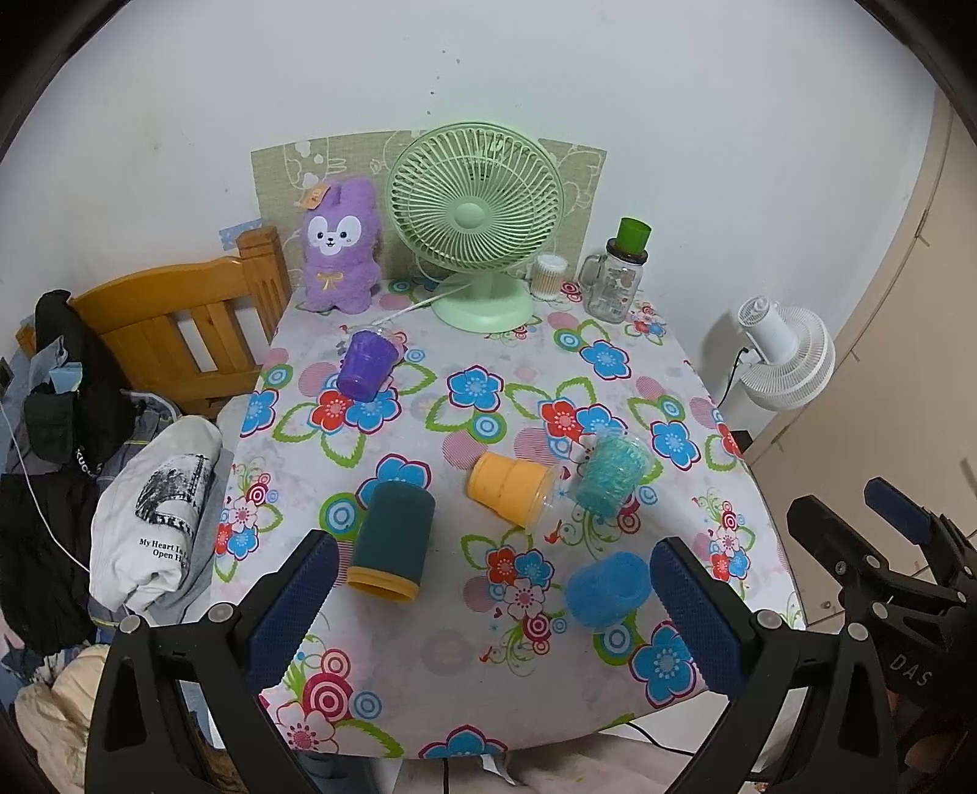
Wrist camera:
Suppose the robot's fingers can barely span the orange cup at pixel (510, 486). Would they span the green fan?
no
Suppose the robot spins its wrist half a turn around the camera's viewing axis. Would the purple plush toy then appear right or left of the orange cup at pixel (510, 486)?
right
Which is horizontally closer to the right edge of the image, the orange cup at pixel (510, 486) or the purple plush toy?
the orange cup
If this scene were split into depth-ordered layers for compositing, would the layer for the orange cup at pixel (510, 486) sit below the layer for the purple plush toy?
no
Suppose the green lid is to be moved into the green fan's column of the photo. Is the needed shift toward the right?
no
Approaching the green lid to sweep it apart from the green fan: come at it from the right or left, in camera terms?
left
